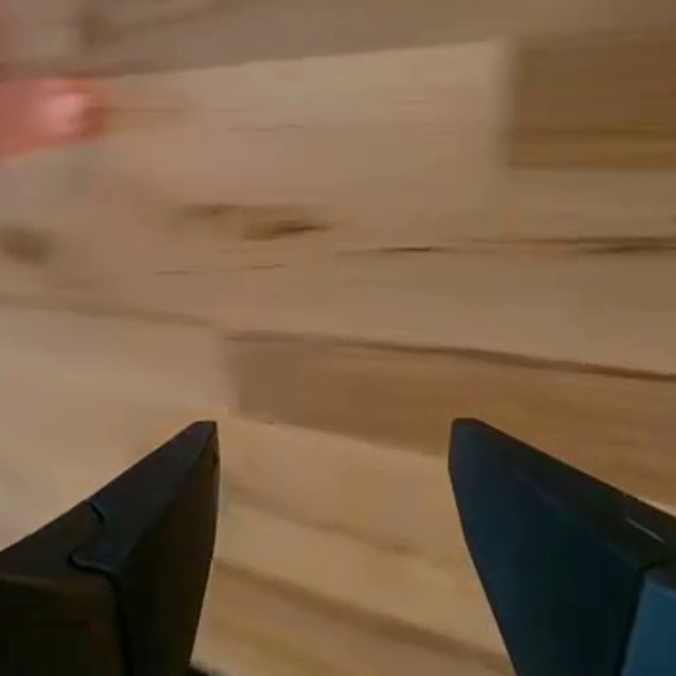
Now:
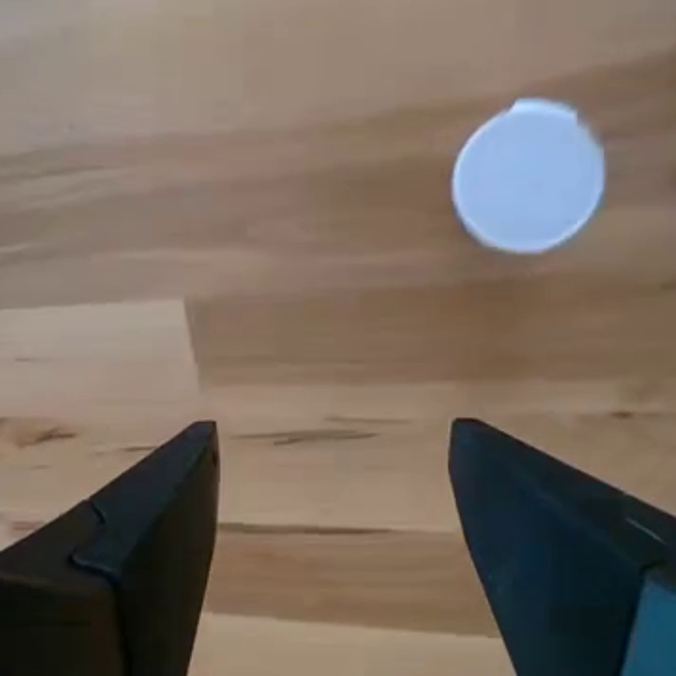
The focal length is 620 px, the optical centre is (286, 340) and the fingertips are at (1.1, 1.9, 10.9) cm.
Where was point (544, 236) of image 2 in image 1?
out of view
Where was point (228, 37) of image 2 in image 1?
out of view
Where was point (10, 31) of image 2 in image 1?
out of view
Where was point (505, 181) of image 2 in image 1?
out of view
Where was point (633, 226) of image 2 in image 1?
out of view
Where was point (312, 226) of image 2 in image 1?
out of view
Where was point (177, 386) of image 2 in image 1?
[468, 168]
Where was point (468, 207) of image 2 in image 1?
out of view
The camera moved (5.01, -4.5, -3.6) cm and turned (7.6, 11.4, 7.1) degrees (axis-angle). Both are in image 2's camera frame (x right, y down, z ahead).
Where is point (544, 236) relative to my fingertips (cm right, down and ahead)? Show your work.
Same point in image 1: out of view, so can't triangulate
Estimated depth ≈ 10.9 cm
Right of the camera = (x - centre x) * depth / focal length = (544 - 286) * 10.9 / 620 = 4.5 cm
Down from the camera = (y - centre y) * depth / focal length = (236 - 340) * 10.9 / 620 = -1.8 cm
Offset = (right, down, depth) - fingertips = (4.5, -1.8, 10.9) - (1.1, 1.9, 10.9) = (3.4, -3.7, 0.0) cm
Would the fingertips close on that exact spot? no
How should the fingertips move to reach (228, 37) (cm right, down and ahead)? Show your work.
Same point in image 1: out of view, so can't triangulate
Estimated depth ≈ 17.9 cm
Right of the camera = (x - centre x) * depth / focal length = (228 - 286) * 17.9 / 620 = -1.7 cm
Down from the camera = (y - centre y) * depth / focal length = (37 - 340) * 17.9 / 620 = -8.7 cm
Offset = (right, down, depth) - fingertips = (-1.7, -8.7, 17.9) - (1.1, 1.9, 10.9) = (-2.8, -10.6, 7.0) cm
Would the fingertips close on that exact spot? no
